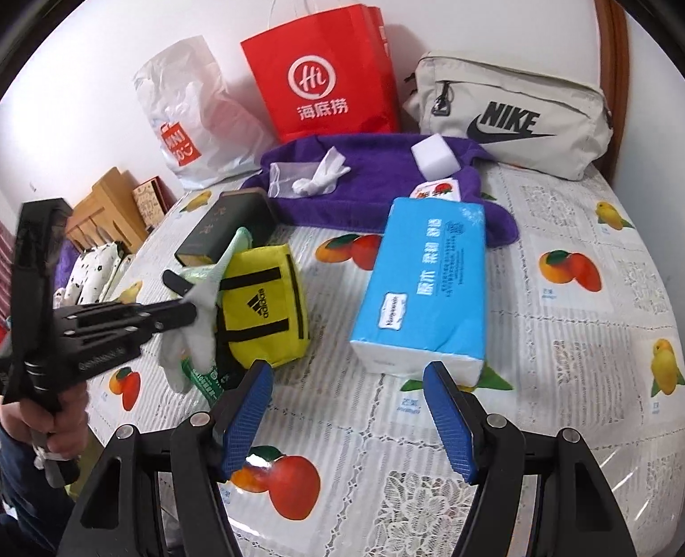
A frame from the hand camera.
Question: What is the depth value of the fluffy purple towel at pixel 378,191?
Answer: From where the picture was taken, the fluffy purple towel at pixel 378,191 is about 36.2 centimeters away.

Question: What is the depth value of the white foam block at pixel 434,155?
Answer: From where the picture was taken, the white foam block at pixel 434,155 is about 32.6 centimeters away.

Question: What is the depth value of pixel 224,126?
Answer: From where the picture was taken, pixel 224,126 is about 42.9 centimeters away.

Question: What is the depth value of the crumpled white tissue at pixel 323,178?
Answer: From where the picture was taken, the crumpled white tissue at pixel 323,178 is about 38.1 centimeters away.

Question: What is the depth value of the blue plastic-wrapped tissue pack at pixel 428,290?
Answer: From where the picture was taken, the blue plastic-wrapped tissue pack at pixel 428,290 is about 17.9 centimeters away.

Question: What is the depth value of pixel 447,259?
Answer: From where the picture was taken, pixel 447,259 is about 19.1 centimeters away.

